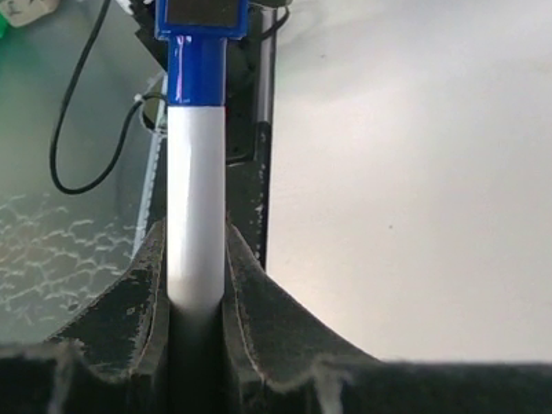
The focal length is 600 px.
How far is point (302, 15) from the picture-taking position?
0.617 metres

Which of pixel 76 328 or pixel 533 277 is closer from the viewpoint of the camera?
pixel 76 328

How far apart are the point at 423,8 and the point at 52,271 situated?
43.6 centimetres

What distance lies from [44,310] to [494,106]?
43.8 centimetres

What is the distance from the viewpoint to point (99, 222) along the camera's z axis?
0.583 metres

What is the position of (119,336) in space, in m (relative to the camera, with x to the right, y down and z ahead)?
(-0.022, 0.018, 0.081)

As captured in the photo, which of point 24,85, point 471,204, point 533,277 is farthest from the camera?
point 24,85

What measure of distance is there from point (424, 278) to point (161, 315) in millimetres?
371

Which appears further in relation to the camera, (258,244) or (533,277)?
(258,244)

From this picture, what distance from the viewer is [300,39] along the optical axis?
601 mm

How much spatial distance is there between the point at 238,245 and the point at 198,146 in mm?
40

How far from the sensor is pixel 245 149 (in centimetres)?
55.0

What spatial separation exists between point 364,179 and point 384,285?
9.3cm

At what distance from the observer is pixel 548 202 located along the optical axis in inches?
17.09

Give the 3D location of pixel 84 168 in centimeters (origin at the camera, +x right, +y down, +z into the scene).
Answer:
(-21.1, -4.2, 63.0)

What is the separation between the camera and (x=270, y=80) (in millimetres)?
591

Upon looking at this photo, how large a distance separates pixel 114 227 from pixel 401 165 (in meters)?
0.275

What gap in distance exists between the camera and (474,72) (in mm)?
507

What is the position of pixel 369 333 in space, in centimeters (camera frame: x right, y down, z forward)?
(6.4, 8.9, 43.8)

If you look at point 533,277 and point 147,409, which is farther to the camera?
point 533,277

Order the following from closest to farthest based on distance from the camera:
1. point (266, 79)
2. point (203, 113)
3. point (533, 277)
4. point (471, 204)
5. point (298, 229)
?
point (203, 113) → point (533, 277) → point (471, 204) → point (298, 229) → point (266, 79)

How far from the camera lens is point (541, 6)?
1.675 ft

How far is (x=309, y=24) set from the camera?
0.608 meters
